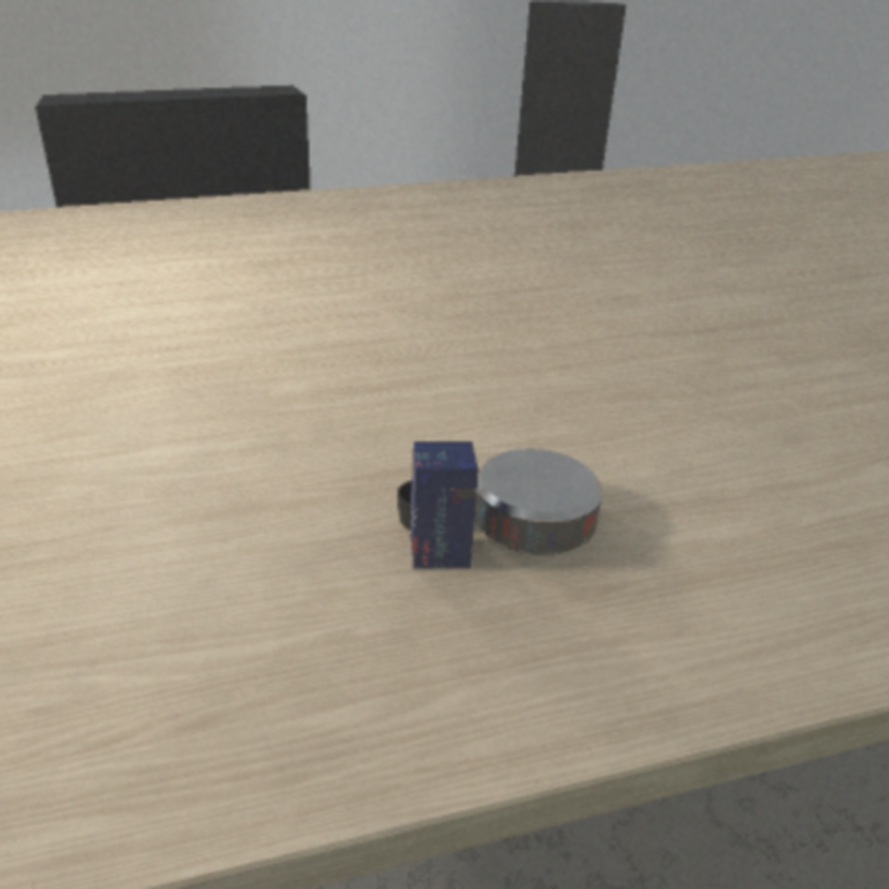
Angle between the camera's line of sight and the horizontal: 31 deg
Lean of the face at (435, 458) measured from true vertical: 88 deg
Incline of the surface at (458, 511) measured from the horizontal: 90 deg
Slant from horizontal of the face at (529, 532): 89 deg
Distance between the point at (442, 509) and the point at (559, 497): 3 in
